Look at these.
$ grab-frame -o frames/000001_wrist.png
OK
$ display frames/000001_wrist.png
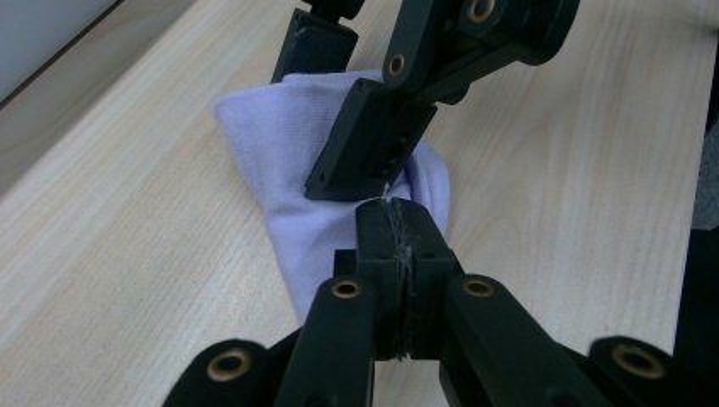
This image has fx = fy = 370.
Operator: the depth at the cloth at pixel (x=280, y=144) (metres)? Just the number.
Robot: 0.110
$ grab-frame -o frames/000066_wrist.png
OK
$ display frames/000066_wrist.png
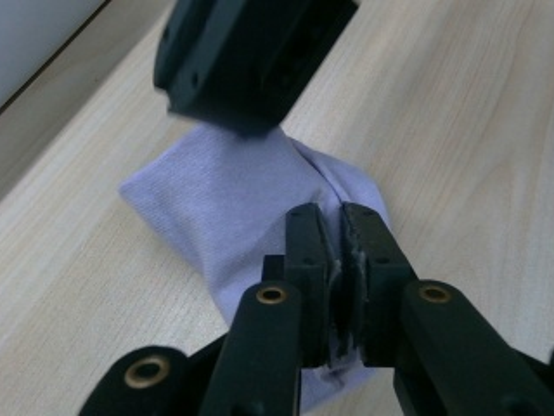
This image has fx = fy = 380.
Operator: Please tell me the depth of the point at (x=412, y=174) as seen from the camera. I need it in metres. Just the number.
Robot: 0.142
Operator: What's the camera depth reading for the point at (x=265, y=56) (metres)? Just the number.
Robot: 0.075
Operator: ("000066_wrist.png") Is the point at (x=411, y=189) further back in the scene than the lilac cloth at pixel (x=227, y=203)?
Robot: Yep.
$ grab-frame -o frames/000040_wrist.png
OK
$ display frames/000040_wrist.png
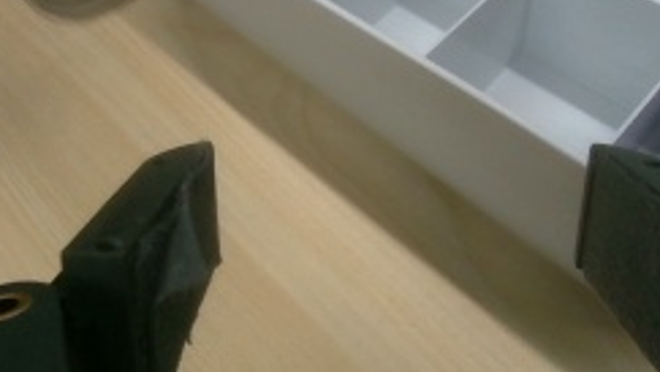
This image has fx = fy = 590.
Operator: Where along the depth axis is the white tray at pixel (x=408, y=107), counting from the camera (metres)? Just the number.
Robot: 0.189
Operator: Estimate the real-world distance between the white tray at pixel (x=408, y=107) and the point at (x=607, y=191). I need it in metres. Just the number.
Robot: 0.101
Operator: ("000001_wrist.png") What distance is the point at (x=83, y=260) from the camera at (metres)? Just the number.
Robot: 0.128
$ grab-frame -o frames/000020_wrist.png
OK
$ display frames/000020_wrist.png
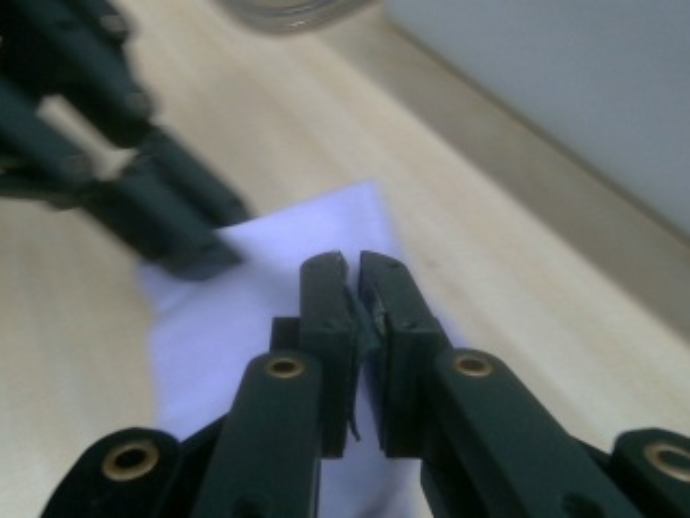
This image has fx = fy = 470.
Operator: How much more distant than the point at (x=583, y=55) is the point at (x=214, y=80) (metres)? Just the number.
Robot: 0.069
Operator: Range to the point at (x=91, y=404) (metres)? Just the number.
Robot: 0.147
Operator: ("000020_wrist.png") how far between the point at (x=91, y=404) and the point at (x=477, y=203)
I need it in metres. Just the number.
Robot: 0.153
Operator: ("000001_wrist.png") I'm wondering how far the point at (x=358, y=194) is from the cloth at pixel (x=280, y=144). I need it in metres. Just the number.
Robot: 0.028
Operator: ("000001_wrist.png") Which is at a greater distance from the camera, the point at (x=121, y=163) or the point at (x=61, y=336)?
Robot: point at (x=121, y=163)
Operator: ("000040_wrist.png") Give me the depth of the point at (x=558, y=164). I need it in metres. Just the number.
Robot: 0.144
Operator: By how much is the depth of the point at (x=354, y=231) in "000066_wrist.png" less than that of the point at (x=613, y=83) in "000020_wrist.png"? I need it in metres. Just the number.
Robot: 0.070
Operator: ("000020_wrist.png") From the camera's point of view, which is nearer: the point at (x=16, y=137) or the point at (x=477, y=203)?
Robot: point at (x=16, y=137)
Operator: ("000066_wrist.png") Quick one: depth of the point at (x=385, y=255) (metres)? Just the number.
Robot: 0.071
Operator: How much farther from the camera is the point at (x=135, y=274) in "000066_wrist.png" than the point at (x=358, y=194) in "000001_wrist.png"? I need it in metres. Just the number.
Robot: 0.032
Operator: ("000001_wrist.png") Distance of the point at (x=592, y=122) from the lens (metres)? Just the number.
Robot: 0.149
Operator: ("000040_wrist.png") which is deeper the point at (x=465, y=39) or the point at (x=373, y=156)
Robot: point at (x=373, y=156)
